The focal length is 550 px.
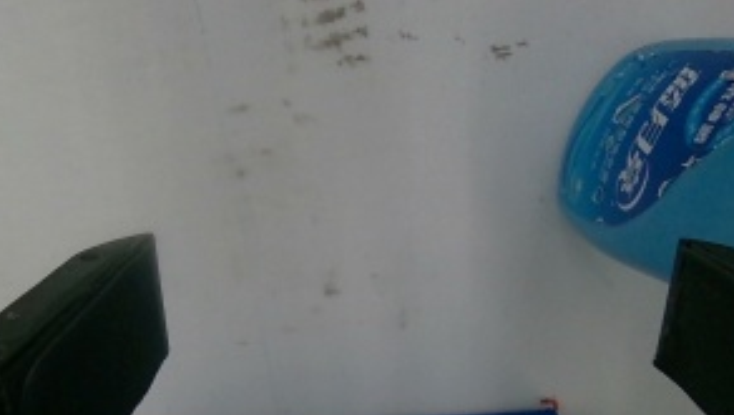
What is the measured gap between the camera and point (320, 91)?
0.261 m

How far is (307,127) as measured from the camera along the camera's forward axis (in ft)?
0.871

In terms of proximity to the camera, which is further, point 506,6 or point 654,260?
point 506,6

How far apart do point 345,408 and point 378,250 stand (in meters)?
0.095

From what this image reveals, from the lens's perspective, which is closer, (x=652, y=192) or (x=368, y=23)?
(x=652, y=192)

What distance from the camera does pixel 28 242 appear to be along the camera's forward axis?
0.288 metres

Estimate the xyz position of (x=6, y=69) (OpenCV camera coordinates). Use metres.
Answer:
(-0.178, -0.068, 0.265)

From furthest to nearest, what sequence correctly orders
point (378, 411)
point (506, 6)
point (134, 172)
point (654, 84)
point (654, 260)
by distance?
point (378, 411), point (134, 172), point (506, 6), point (654, 84), point (654, 260)

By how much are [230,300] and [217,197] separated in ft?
0.186

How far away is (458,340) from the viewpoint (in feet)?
0.950

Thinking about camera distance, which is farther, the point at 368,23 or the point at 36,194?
the point at 36,194

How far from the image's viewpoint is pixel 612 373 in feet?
0.953

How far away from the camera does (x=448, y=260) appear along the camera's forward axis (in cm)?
27.9

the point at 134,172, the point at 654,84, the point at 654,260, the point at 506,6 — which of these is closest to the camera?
the point at 654,260

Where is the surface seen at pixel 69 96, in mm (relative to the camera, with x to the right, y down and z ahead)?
(-147, -55, 267)

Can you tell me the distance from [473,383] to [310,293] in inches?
4.00

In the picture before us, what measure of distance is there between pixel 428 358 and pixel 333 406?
0.061 metres

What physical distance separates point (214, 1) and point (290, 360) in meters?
0.187

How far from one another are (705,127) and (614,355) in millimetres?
167

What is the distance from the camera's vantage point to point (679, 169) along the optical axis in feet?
0.540

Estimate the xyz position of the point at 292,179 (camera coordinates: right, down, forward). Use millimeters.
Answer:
(-37, -14, 272)

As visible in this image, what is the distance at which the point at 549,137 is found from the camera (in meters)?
0.262

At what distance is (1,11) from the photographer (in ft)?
0.846
